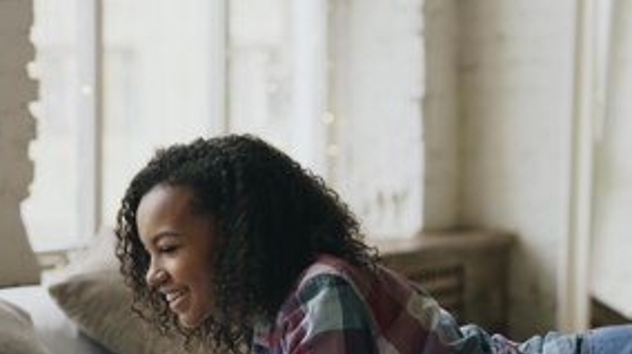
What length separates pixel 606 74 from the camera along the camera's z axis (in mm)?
5745

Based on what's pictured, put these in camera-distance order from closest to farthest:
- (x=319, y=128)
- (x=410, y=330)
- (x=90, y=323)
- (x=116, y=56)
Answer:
(x=410, y=330)
(x=90, y=323)
(x=116, y=56)
(x=319, y=128)

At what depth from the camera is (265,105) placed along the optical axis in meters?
5.63

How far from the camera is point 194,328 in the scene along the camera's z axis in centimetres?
243

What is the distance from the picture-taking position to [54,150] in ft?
15.6

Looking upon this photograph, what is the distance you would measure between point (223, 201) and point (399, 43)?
3.68 metres

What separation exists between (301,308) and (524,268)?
3882 mm

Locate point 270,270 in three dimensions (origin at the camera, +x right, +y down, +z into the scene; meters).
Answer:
(-0.06, 0.13, 2.32)

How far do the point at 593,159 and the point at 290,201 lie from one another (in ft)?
11.7

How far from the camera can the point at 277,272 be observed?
2.33 meters

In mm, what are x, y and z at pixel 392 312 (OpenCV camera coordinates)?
(108, 191, 2281)

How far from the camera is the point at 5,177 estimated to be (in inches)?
164

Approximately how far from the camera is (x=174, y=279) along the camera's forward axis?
2.32 m

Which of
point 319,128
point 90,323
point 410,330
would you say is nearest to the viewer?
point 410,330

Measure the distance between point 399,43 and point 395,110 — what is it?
0.25m

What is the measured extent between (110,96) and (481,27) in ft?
5.67

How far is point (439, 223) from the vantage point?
6.07 m

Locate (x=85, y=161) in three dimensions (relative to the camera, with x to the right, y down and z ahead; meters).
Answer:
(-0.68, -0.05, 4.82)

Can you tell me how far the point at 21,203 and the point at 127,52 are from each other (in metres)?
0.88

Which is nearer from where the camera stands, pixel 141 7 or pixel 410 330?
pixel 410 330

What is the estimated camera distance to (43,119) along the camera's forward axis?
15.6 ft

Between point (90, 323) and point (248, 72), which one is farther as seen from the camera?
point (248, 72)

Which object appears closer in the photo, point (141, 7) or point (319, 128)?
point (141, 7)
